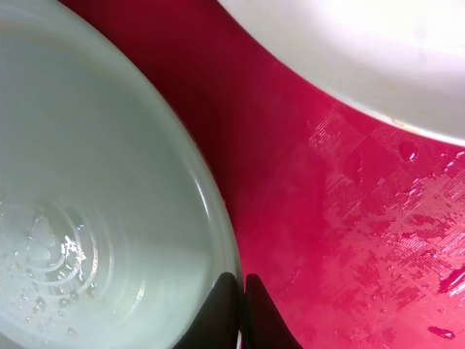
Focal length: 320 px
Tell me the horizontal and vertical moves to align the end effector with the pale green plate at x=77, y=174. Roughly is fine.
Left 6cm; up 2cm.
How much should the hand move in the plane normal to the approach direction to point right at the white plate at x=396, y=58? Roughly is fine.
Right 4cm; up 6cm.
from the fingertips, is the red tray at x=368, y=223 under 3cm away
No.
